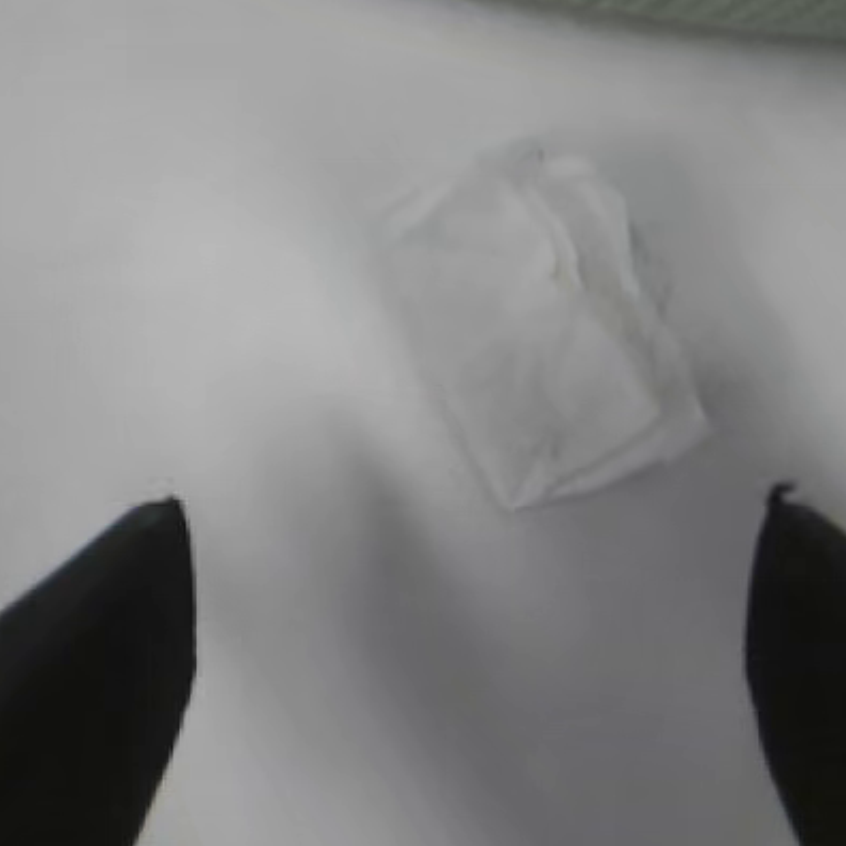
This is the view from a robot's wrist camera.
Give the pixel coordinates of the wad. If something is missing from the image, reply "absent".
x=543, y=347
